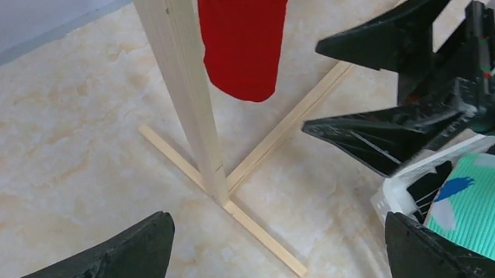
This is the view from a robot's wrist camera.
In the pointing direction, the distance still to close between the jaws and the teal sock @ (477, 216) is 15.8 centimetres.
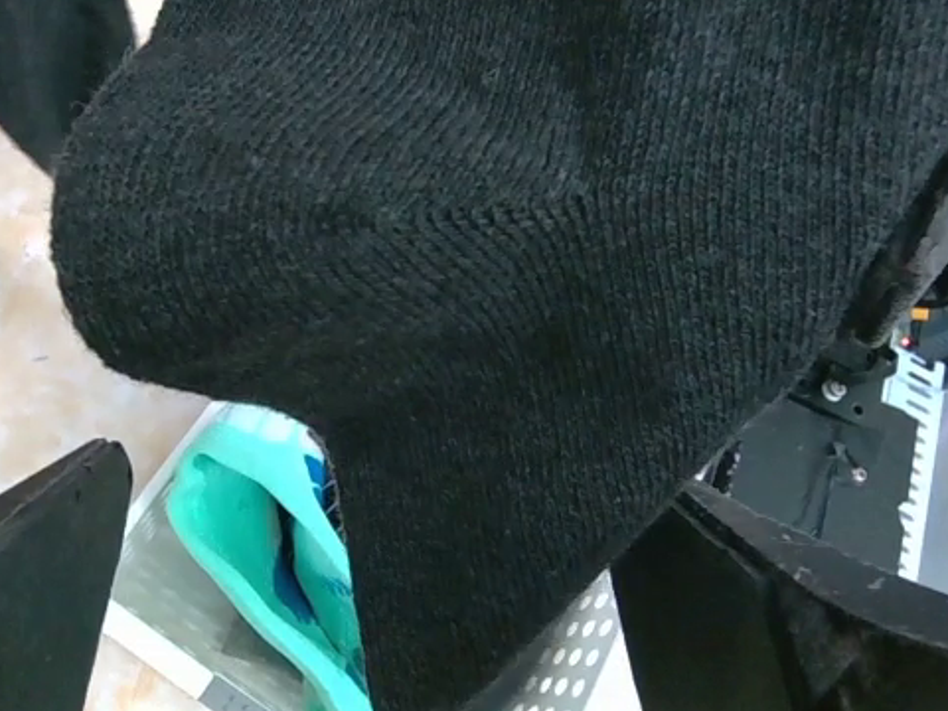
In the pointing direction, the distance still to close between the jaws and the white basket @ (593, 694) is 4.1 centimetres.
